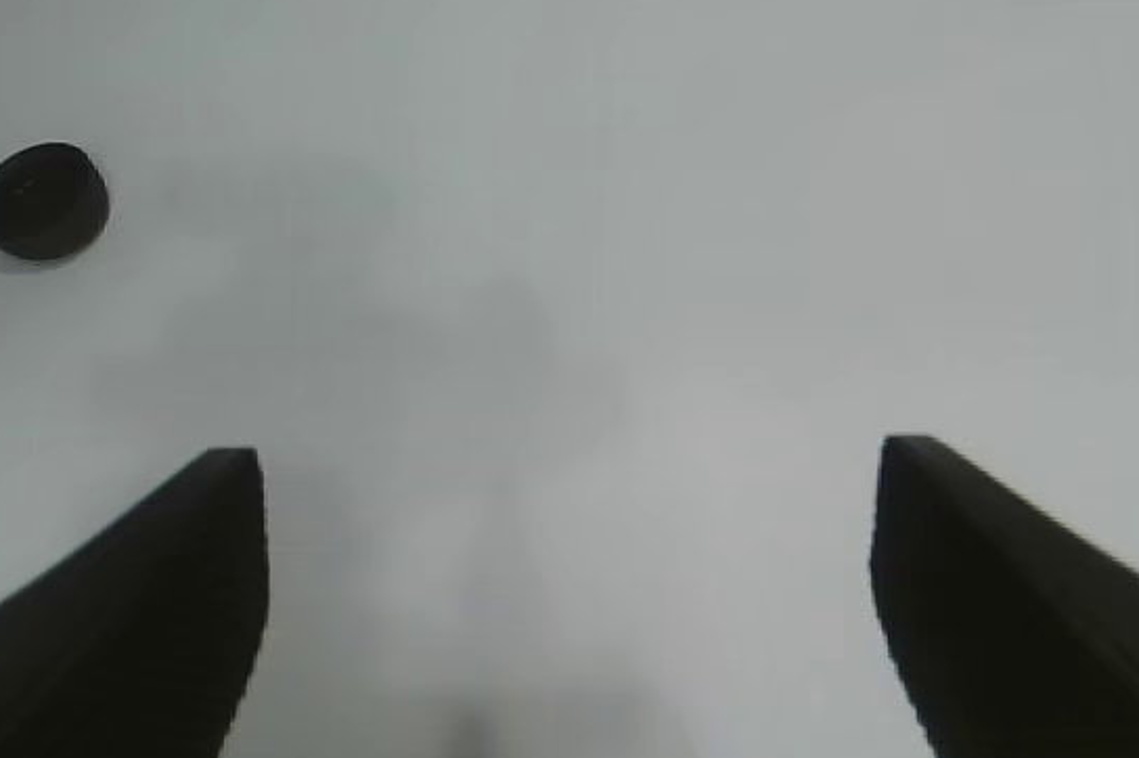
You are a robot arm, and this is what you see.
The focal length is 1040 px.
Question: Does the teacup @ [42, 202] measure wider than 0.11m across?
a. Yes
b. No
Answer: b

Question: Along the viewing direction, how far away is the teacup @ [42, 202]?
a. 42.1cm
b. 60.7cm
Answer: a

